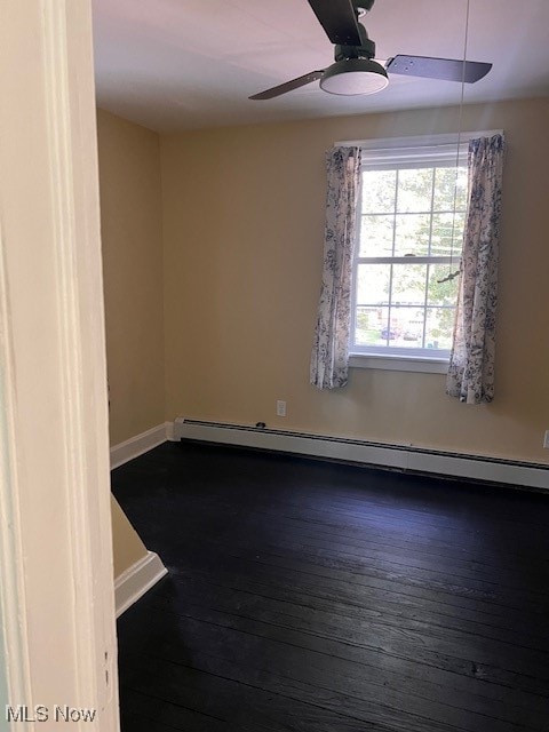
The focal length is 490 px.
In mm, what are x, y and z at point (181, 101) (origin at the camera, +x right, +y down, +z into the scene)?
(-613, -1743, 3240)

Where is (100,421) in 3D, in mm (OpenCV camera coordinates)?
(-228, 72, 643)

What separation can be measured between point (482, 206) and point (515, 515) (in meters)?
1.96

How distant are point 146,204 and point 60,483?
3.74m

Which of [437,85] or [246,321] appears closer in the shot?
[437,85]

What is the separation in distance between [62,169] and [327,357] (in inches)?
125

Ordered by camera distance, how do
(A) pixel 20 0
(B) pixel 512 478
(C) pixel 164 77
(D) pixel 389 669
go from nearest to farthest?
1. (A) pixel 20 0
2. (D) pixel 389 669
3. (C) pixel 164 77
4. (B) pixel 512 478

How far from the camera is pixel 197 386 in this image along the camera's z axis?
430cm

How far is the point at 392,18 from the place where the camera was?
7.12 ft

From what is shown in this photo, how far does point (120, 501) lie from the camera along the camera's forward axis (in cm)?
316

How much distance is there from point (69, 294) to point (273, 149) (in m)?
3.55

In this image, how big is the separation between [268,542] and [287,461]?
125cm

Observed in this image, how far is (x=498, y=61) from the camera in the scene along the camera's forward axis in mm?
2564

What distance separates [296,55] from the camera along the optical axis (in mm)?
2557

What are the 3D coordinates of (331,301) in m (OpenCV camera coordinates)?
(0.41, -0.47, 3.59)

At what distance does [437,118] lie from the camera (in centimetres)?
334

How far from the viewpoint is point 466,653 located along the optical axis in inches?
75.1

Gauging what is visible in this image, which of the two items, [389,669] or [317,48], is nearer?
[389,669]

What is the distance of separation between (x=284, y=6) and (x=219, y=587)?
8.39ft

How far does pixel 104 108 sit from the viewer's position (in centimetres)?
340

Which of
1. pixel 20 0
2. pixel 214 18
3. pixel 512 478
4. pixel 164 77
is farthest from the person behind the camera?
pixel 512 478

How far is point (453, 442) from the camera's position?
3.60 metres

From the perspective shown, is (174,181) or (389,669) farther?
(174,181)
